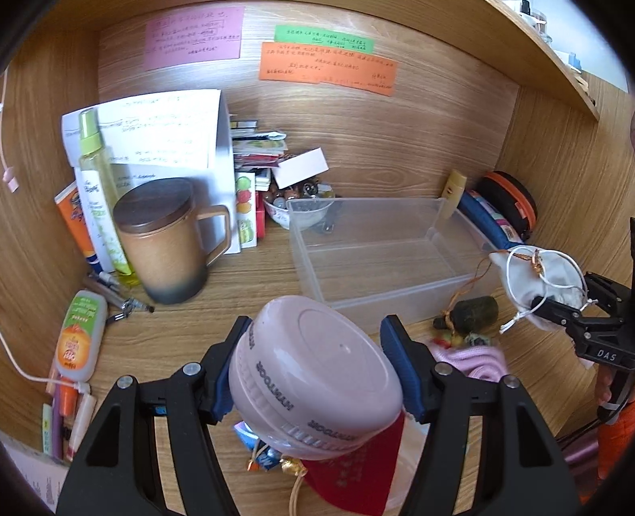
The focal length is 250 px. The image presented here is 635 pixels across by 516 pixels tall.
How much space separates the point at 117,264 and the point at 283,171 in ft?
0.81

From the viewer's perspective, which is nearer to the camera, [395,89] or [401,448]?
[401,448]

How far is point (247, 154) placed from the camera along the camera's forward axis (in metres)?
0.25

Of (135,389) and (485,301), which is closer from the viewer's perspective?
(135,389)

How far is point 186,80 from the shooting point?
247mm

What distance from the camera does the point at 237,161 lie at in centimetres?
24.9

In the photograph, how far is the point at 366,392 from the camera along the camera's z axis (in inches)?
2.58

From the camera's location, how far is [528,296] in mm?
160

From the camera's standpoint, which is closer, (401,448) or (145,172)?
(401,448)

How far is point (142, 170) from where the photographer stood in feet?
0.70

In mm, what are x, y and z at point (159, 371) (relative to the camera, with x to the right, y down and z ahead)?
(-154, 110, 185)

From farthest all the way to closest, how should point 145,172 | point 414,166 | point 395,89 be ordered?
point 414,166 → point 395,89 → point 145,172

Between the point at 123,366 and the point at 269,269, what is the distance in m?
0.21

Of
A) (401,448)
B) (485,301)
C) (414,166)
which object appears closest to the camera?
(401,448)

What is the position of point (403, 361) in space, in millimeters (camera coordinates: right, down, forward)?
(32, 39, 82)

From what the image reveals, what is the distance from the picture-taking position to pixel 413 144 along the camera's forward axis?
39.7 cm

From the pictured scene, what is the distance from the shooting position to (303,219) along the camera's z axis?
32.8 cm

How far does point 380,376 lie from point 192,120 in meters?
0.21

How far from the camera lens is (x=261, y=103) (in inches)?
11.97

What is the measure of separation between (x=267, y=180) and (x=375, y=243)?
0.19 m

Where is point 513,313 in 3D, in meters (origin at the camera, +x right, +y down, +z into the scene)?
(0.306, 0.086, 0.290)

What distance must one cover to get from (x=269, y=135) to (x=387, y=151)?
22.4 cm

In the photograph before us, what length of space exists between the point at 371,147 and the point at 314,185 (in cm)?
13.8
